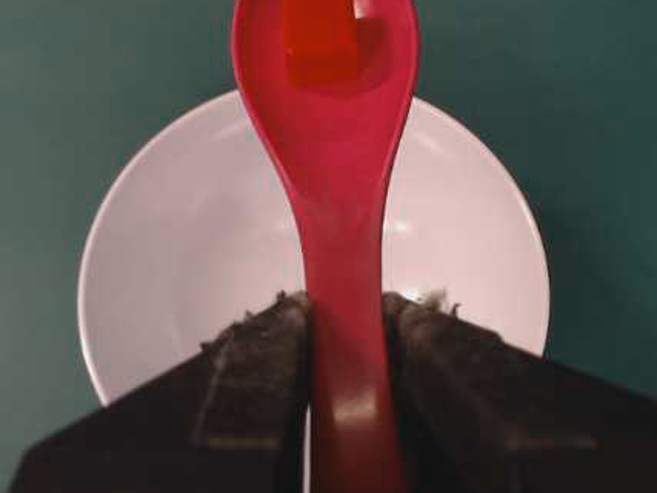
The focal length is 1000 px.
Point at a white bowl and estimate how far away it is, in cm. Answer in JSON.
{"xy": [162, 265], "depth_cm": 35.8}
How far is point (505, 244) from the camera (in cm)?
33.3
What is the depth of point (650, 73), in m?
0.409
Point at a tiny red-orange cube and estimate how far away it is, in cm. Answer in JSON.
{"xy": [322, 34], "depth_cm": 16.3}
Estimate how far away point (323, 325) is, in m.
0.153
